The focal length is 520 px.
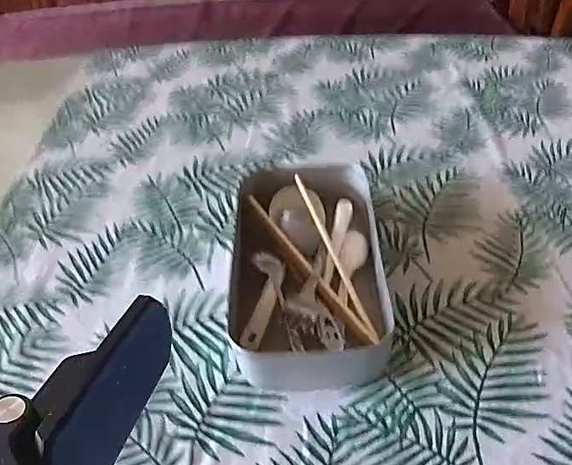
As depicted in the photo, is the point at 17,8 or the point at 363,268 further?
the point at 17,8

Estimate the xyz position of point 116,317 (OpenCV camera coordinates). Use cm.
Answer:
(-15.5, 8.0, 45.6)

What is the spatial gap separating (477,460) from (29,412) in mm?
337

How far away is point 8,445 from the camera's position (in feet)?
0.240

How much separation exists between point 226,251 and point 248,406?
0.169 metres

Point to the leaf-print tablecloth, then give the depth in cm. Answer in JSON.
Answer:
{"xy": [467, 423], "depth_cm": 35.7}

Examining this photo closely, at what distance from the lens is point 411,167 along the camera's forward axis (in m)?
0.575

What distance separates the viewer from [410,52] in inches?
30.72

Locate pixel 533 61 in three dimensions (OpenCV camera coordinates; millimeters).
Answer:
(403, -276, 751)

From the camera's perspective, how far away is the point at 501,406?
36.2 centimetres

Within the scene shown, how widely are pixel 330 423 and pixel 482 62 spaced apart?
628 mm

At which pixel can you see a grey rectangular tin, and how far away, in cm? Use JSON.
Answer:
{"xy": [310, 359], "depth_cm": 35.9}

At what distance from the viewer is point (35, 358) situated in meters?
0.424

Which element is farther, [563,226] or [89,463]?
[563,226]

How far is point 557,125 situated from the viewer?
0.617 metres

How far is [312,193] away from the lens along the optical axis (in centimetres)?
50.7

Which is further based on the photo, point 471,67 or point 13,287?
point 471,67

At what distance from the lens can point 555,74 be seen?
717mm

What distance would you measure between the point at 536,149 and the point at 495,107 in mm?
102
